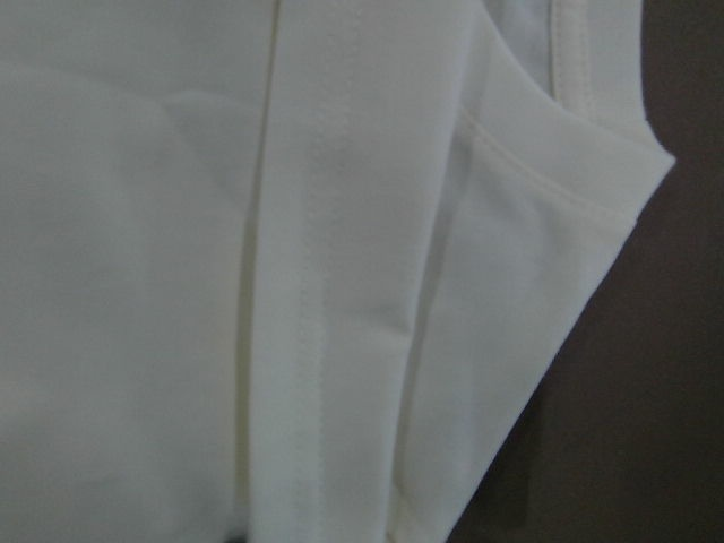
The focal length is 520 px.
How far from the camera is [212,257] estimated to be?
134 millimetres

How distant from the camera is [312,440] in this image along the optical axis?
0.14 meters

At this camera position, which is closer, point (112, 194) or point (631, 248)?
point (112, 194)

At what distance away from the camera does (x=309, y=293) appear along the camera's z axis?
140mm

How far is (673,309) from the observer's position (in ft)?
0.53

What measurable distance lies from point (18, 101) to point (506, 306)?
134mm

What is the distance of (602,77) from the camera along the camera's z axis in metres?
0.15

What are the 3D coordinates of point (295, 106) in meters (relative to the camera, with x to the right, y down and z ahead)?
(-0.017, -0.041, 0.132)

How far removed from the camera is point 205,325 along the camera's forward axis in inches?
5.32

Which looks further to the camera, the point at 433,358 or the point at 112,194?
the point at 433,358

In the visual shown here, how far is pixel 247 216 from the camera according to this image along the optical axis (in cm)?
13.5

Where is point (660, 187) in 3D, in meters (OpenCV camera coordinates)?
(0.089, -0.025, 0.157)

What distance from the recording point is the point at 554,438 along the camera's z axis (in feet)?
0.52

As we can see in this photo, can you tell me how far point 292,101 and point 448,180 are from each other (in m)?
0.05

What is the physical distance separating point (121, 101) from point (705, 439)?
19.8 cm

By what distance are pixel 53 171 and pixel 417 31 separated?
96 mm

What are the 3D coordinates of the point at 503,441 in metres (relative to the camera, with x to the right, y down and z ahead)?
(0.041, 0.051, 0.154)

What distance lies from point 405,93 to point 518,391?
0.09m

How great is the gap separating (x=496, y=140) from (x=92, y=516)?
0.14m

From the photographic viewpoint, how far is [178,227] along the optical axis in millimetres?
131
